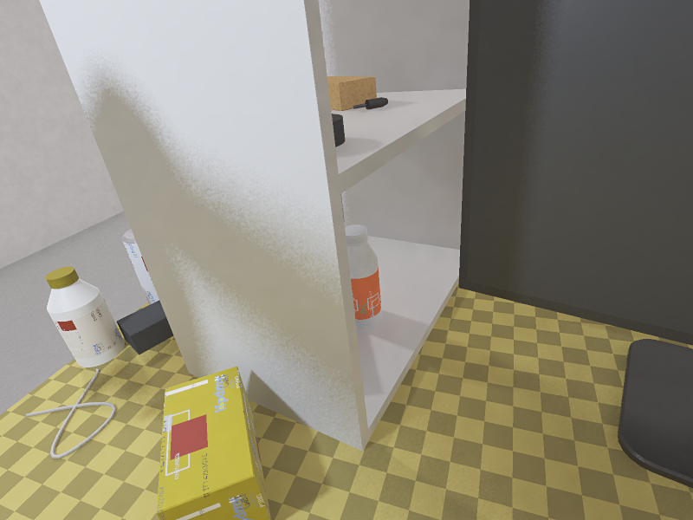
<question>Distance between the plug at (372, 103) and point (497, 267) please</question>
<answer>229 mm</answer>
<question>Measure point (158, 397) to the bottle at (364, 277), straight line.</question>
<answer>267 mm</answer>
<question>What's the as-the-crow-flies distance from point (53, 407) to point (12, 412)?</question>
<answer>47 mm</answer>
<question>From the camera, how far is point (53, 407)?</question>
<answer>450 mm</answer>
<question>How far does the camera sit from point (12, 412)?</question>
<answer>451 mm</answer>
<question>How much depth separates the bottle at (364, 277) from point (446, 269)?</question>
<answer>136 mm</answer>
